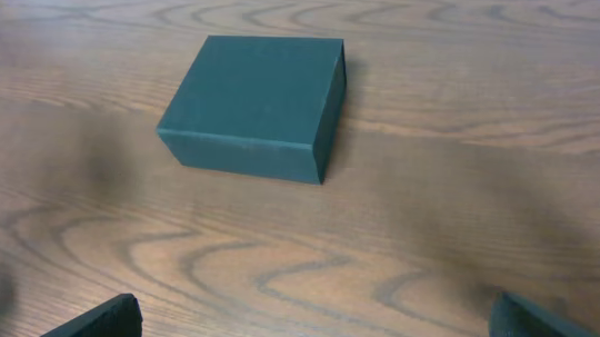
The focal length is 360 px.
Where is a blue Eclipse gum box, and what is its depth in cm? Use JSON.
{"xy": [250, 119], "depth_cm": 42.5}
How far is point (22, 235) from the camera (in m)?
0.499
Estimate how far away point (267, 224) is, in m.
0.450
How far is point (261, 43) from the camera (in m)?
0.493
